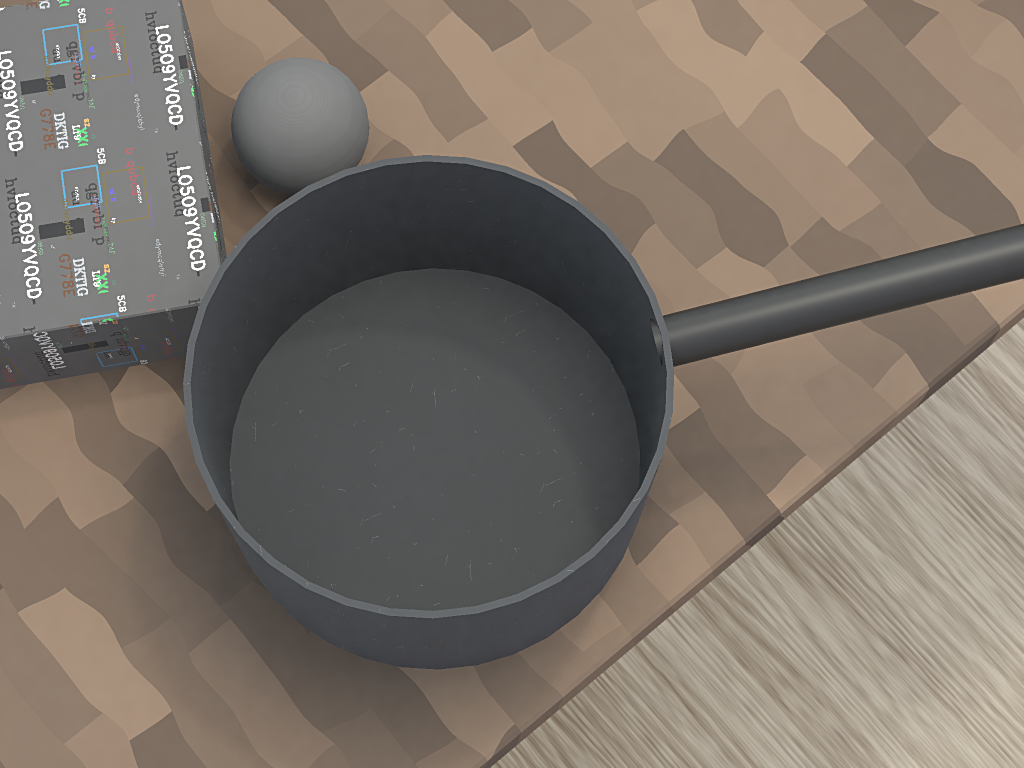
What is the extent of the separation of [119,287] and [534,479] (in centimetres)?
20.5

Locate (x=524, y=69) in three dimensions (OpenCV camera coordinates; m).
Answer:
(0.006, -0.155, 1.019)

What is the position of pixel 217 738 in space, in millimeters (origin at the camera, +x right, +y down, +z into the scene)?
(-129, 156, 909)

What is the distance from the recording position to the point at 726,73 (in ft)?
3.35

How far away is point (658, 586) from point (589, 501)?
0.163ft

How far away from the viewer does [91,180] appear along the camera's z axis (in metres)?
0.93

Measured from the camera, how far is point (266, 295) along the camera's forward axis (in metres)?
0.92

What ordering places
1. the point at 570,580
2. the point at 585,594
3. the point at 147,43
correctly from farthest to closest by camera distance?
the point at 147,43 → the point at 585,594 → the point at 570,580

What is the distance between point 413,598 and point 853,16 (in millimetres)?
367

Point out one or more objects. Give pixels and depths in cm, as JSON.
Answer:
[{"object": "pot", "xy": [467, 397], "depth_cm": 95.8}]

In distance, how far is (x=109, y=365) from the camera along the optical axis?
958 millimetres

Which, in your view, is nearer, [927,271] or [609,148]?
[927,271]

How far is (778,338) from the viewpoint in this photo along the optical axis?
0.85 meters

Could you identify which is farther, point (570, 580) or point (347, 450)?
point (347, 450)

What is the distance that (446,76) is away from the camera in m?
1.02

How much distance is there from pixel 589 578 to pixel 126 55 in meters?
0.33

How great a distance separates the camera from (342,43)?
1.02m

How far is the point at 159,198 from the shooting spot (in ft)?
3.04
